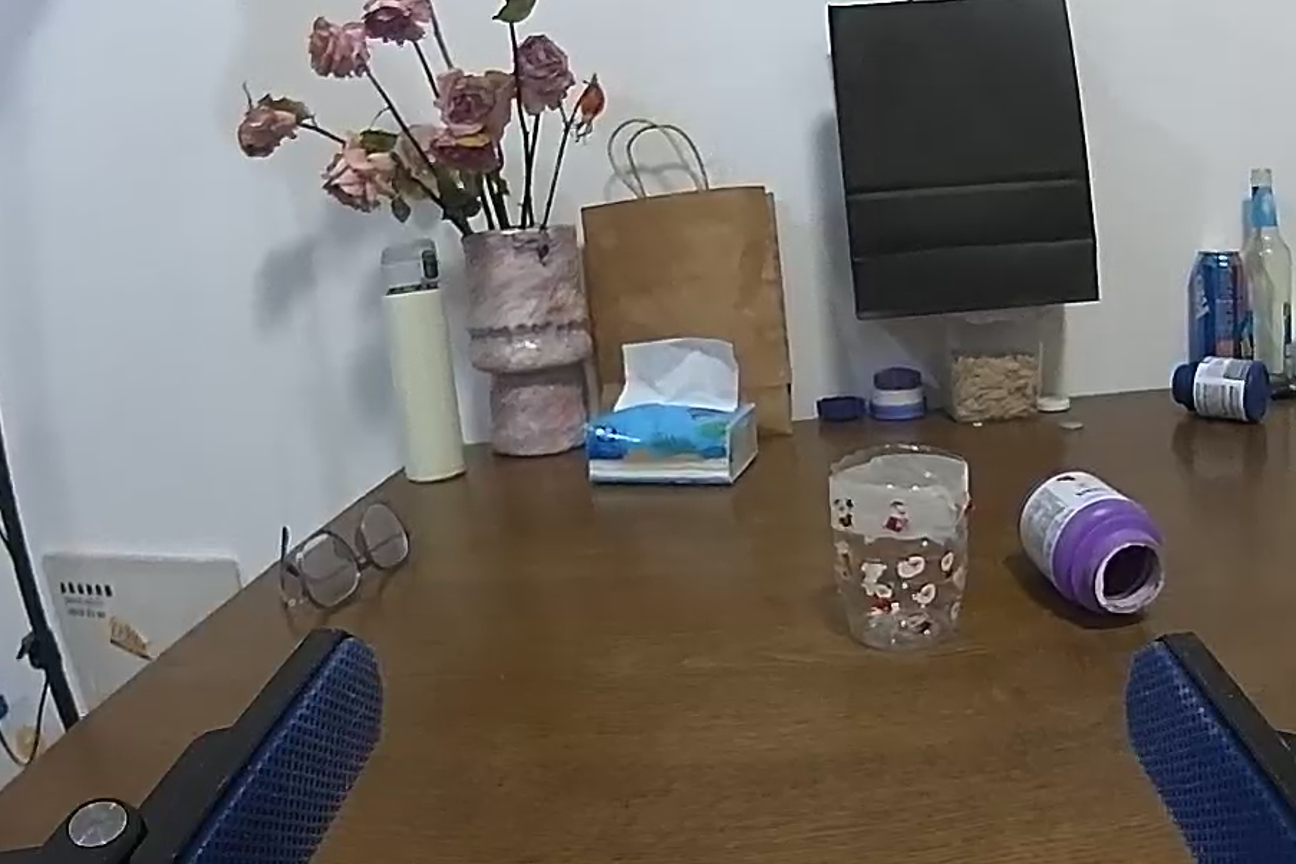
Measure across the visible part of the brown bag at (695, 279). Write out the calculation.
Physical size ~ 21.2 cm
Edge pixels: (587, 290), (780, 271)
Apparent size = sqrt((780 - 587)**2 + (290 - 271)**2) = 194 px
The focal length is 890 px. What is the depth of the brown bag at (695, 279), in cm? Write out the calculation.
Distance from the camera = focal length * physical size / apparent size = 890 * 21.2 / 194 = 97.3 cm
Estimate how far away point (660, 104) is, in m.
0.966
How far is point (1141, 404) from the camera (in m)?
0.947
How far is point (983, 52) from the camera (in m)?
0.833
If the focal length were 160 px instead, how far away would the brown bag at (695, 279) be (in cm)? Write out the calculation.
Distance from the camera = focal length * physical size / apparent size = 160 * 21.2 / 194 = 17.5 cm
